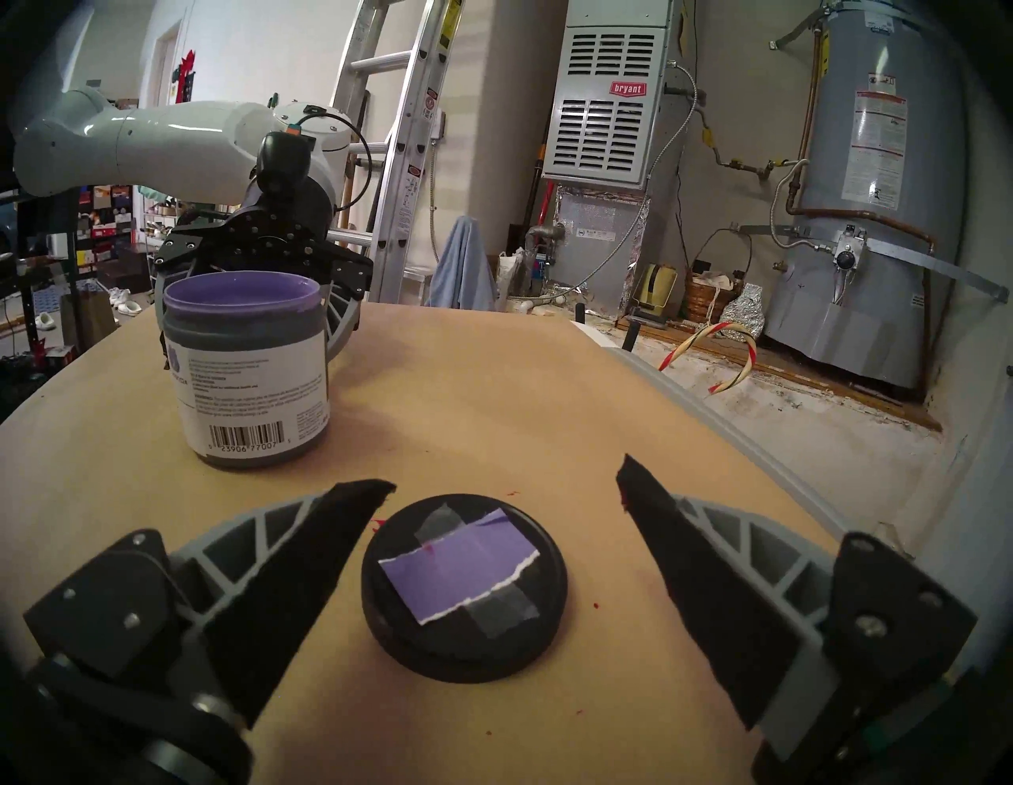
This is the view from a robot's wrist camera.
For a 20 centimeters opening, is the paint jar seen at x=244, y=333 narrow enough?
Yes.
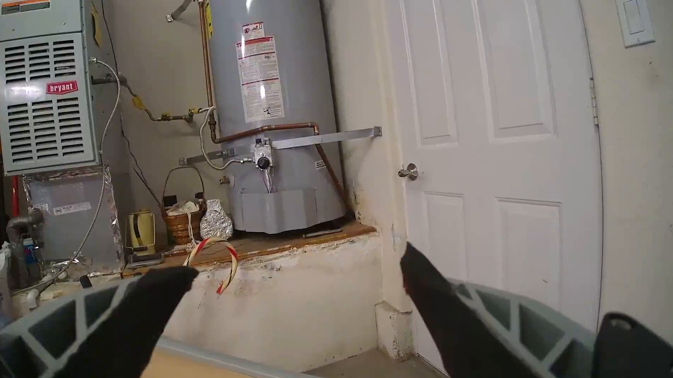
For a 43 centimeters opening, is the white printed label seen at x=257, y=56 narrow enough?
Yes.
